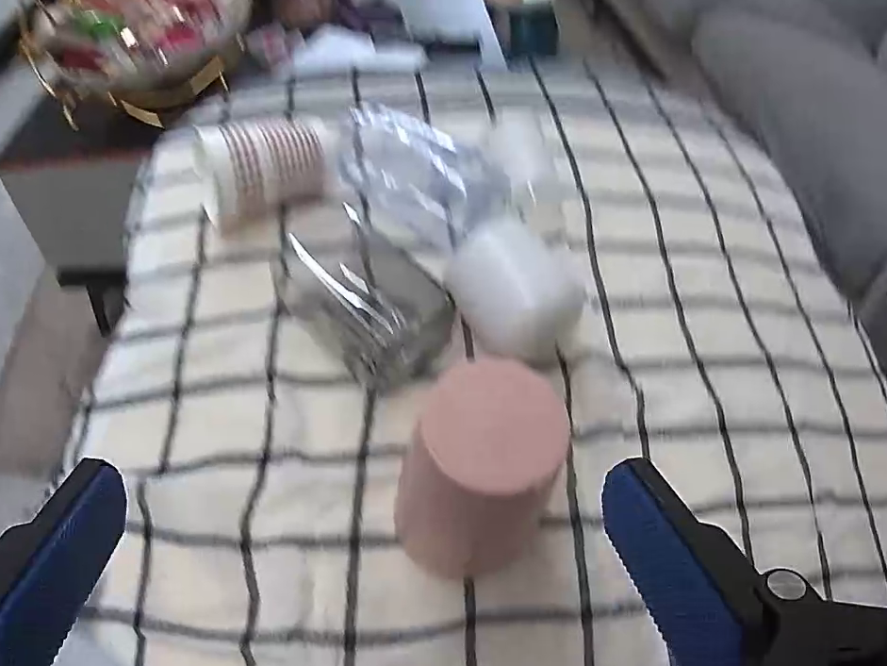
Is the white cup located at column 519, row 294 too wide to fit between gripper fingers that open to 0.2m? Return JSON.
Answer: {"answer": false}
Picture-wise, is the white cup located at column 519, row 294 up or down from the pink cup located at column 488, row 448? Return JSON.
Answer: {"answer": "up"}
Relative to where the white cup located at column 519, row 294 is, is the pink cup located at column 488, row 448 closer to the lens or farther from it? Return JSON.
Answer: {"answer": "closer"}
